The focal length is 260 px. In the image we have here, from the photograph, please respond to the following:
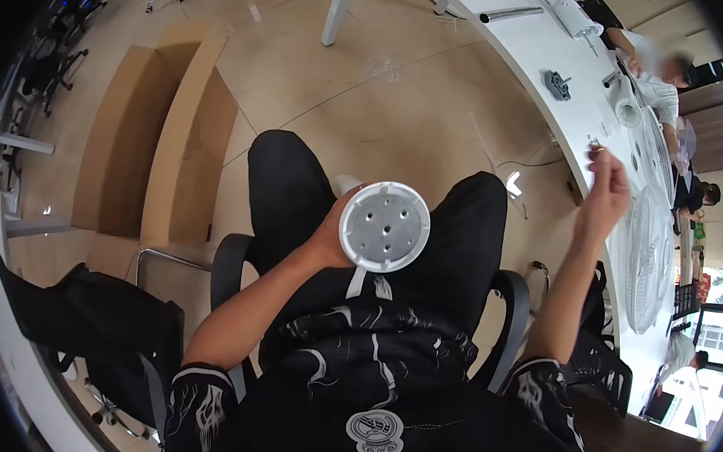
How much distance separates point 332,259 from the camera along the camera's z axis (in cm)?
31.7

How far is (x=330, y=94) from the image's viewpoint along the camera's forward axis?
108.6 cm

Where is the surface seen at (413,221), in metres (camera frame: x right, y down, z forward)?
(0.061, -0.006, 0.298)

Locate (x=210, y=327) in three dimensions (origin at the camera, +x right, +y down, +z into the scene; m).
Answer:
(-0.198, 0.130, 0.276)

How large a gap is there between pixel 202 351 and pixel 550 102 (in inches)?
29.34

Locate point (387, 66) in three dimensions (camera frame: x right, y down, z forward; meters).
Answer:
(0.127, -0.820, 1.138)

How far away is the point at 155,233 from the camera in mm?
467

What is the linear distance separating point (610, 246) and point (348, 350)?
63.3 cm

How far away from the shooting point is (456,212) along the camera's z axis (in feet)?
1.717

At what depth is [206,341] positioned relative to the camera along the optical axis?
0.863 feet

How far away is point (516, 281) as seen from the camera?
455 mm

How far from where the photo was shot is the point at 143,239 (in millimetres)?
470

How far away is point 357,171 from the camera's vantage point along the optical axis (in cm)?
109.1

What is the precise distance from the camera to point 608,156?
0.628 ft
